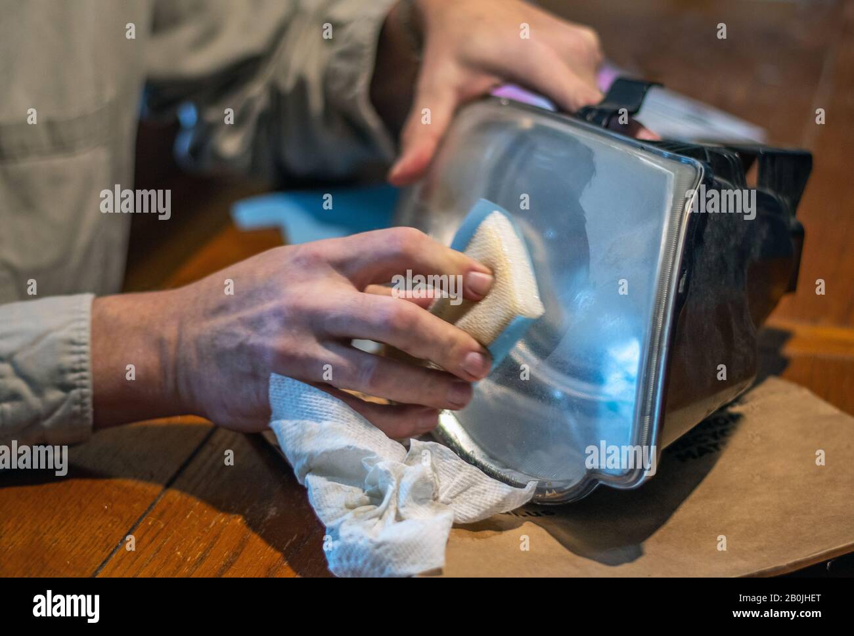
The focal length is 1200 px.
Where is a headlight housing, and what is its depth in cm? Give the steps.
Pixel: (613, 285)
Edges: (575, 497), (644, 84)
Span in the image = √((644 - 575)² + (497 - 84)²) = 419 px
Actual span ≈ 19.3 cm
Depth = focal length × actual span / span in the image = 1200 × 19.3 / 419 = 55.3 cm
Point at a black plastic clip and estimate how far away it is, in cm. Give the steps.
Pixel: (617, 101)
Edges: (584, 119), (657, 82)
Span in the image = √((657 - 584)² + (119 - 82)²) = 82 px
Actual span ≈ 4.5 cm
Depth = focal length × actual span / span in the image = 1200 × 4.5 / 82 = 65.9 cm
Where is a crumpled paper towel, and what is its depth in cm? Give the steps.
Pixel: (378, 484)
Edges: (272, 420), (449, 530)
Span in the image = √((449 - 272)² + (530 - 420)²) = 208 px
Actual span ≈ 9.2 cm
Depth = focal length × actual span / span in the image = 1200 × 9.2 / 208 = 53.1 cm
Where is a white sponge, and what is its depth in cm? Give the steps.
Pixel: (506, 287)
Edges: (490, 202), (494, 368)
Span in the image = √((494 - 490)² + (368 - 202)²) = 166 px
Actual span ≈ 7.5 cm
Depth = focal length × actual span / span in the image = 1200 × 7.5 / 166 = 54.2 cm
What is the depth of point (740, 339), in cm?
56.0
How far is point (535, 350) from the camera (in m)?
0.555
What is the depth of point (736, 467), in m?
0.579
